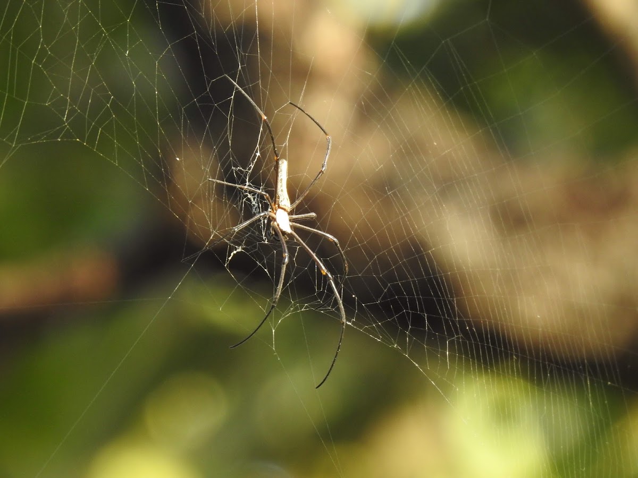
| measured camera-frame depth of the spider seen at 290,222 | 243mm |
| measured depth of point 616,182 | 196mm |
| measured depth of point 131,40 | 201mm |
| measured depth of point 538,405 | 225mm |
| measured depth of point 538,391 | 226mm |
